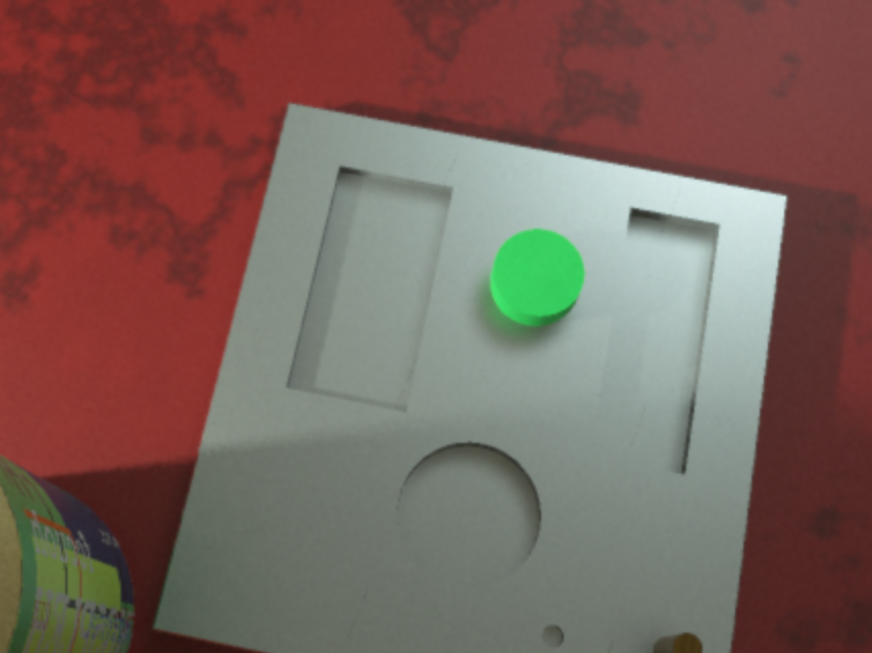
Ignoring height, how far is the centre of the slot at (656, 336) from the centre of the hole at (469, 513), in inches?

2.8

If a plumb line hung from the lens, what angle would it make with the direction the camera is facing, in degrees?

16

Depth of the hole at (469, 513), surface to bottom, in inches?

0.2

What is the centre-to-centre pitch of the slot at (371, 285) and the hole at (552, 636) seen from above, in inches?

4.2

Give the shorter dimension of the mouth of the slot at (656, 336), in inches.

1.0

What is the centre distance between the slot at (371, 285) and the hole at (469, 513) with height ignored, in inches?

2.7

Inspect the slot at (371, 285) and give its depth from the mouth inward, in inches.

0.2

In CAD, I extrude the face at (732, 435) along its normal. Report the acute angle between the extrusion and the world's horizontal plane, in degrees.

90

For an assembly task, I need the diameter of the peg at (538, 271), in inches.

1.0

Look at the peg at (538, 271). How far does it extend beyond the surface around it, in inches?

0.4

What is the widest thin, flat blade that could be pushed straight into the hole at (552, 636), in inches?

0.2

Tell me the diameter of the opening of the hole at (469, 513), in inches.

1.5

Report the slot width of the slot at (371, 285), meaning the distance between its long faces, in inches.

1.3

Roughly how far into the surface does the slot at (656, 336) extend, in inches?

0.2

